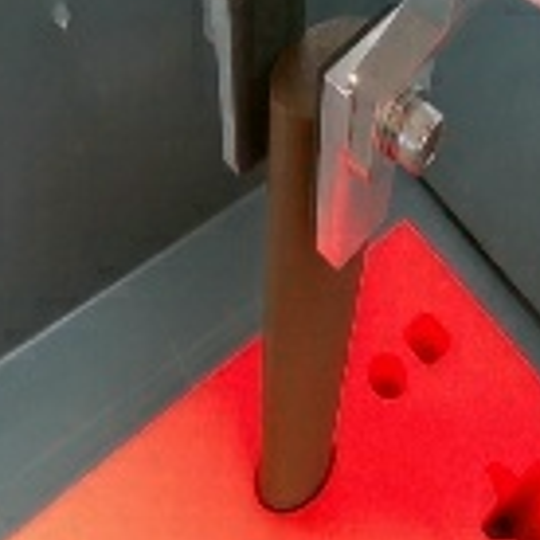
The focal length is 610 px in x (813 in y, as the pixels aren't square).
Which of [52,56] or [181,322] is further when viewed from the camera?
[181,322]

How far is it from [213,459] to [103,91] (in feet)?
0.50

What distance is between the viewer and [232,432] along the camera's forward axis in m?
0.26

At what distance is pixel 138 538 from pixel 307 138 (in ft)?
0.51

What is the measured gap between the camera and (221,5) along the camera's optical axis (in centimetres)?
12.6

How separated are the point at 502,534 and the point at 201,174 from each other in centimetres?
21.5

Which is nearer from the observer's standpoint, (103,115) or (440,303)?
(440,303)

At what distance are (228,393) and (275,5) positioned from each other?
0.520 ft

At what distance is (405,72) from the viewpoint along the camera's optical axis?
0.371ft

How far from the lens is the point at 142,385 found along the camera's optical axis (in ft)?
1.06

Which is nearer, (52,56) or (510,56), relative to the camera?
(52,56)

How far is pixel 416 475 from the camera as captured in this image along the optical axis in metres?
0.25

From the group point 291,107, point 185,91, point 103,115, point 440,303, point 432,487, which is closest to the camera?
point 291,107

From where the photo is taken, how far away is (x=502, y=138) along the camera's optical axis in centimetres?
35.6

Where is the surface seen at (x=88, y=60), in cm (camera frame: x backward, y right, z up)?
(-30.2, -8.9, 7.7)

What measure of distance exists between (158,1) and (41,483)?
7.46 inches

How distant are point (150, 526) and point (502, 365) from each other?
0.530 feet

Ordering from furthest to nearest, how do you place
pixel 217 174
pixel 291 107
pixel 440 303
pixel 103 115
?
pixel 217 174, pixel 103 115, pixel 440 303, pixel 291 107

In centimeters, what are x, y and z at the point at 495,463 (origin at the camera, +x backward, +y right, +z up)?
(-25.2, 9.4, -6.1)

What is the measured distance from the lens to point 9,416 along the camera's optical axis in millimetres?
315

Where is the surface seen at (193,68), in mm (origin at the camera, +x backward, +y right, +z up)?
(-334, -41, 82)

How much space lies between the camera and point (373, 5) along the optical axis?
0.38 meters

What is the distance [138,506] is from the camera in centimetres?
24.3
